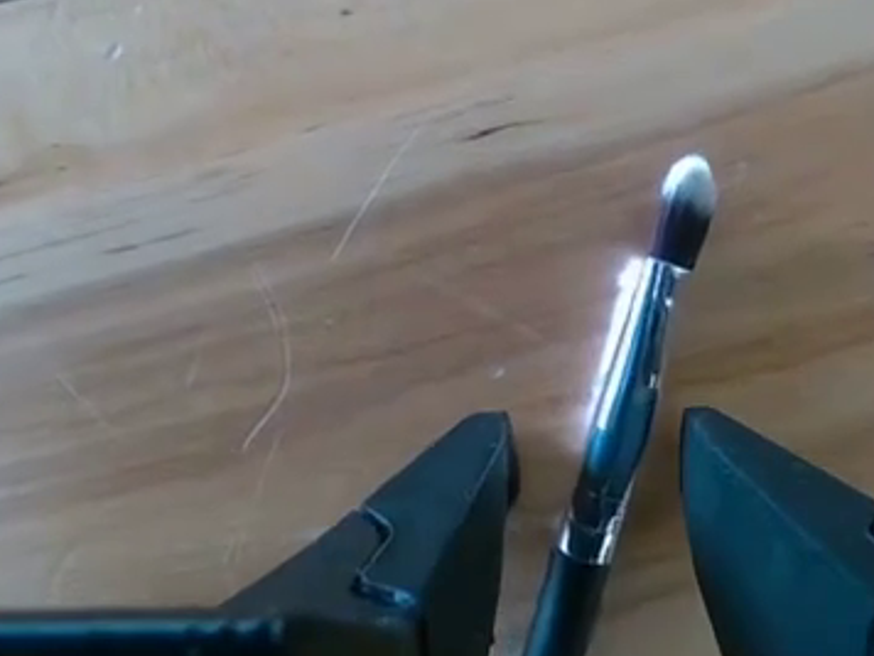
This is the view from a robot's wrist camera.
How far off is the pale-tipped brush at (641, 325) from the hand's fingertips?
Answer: About 0.7 in.
